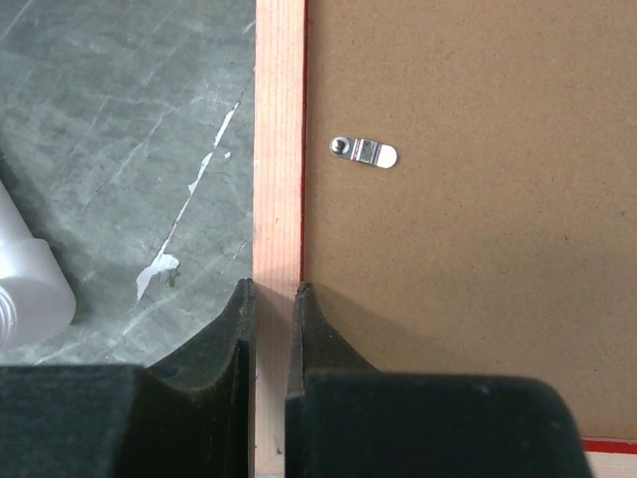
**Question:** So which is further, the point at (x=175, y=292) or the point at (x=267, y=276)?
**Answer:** the point at (x=175, y=292)

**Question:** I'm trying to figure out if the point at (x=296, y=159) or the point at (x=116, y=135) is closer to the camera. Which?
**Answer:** the point at (x=296, y=159)

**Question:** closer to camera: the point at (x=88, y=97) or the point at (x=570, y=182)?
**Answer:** the point at (x=570, y=182)

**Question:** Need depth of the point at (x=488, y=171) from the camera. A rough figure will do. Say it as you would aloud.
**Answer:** sixteen centimetres

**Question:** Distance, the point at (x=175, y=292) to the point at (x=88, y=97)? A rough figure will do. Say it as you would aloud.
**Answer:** eleven centimetres

